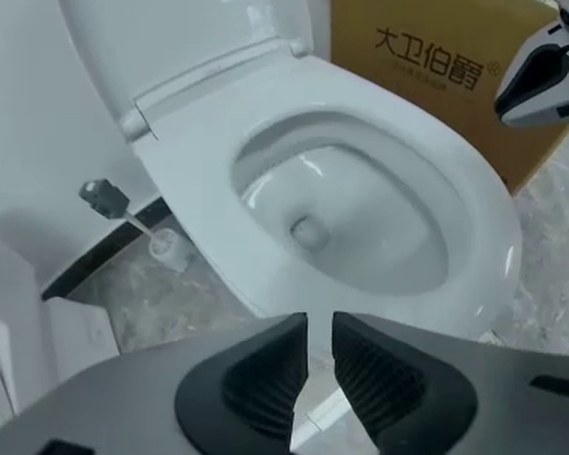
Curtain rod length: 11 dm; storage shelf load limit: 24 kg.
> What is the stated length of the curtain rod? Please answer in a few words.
11 dm
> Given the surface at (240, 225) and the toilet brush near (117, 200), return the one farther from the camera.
The toilet brush near (117, 200)
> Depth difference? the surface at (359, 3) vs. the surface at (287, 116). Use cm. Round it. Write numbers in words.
Fifteen centimetres
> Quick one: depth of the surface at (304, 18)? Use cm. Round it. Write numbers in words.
Thirty-three centimetres
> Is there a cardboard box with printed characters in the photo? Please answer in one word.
Yes
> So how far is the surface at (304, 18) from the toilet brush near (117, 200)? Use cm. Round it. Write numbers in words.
Fifty-five centimetres
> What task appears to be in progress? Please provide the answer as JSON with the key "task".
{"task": "possibly cleaning or tending a bathroom fixture with a gripper"}
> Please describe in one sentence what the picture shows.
The picture shows a view over a gripper with dark fingertips towards a white toilet with its lid raised, with a brush in a holder on the left and a brown cardboard box on the right.
